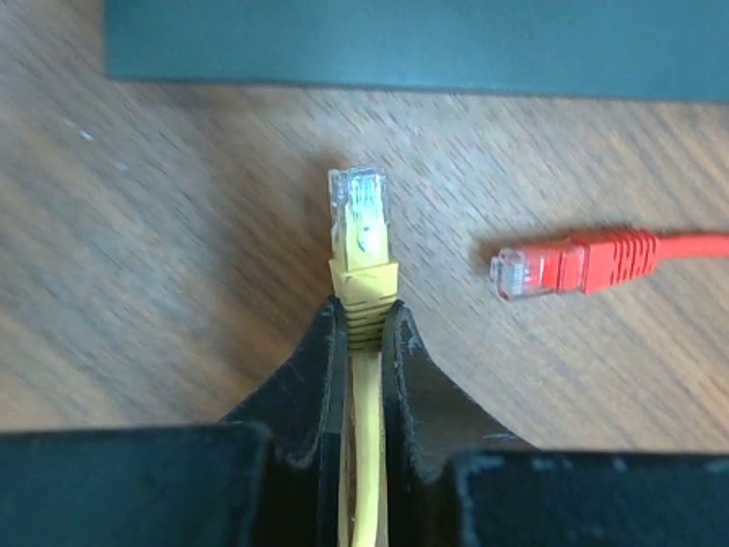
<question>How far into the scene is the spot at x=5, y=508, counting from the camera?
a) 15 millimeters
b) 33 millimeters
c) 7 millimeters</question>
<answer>b) 33 millimeters</answer>
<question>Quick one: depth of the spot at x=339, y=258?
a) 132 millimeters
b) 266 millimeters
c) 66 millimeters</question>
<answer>a) 132 millimeters</answer>
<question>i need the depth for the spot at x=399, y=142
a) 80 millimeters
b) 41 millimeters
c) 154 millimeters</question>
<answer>c) 154 millimeters</answer>
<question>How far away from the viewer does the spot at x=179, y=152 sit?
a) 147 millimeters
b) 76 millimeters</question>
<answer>a) 147 millimeters</answer>
